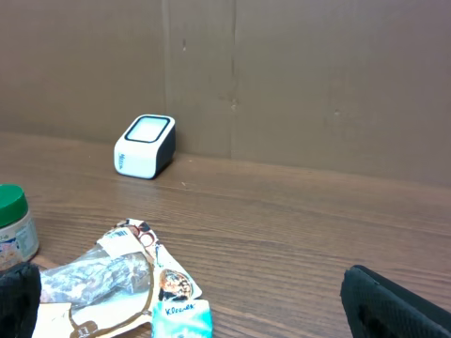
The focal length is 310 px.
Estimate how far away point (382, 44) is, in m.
0.486
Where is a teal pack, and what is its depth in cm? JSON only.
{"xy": [180, 317], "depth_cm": 26.6}
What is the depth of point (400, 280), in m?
0.339
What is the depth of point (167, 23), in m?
0.587
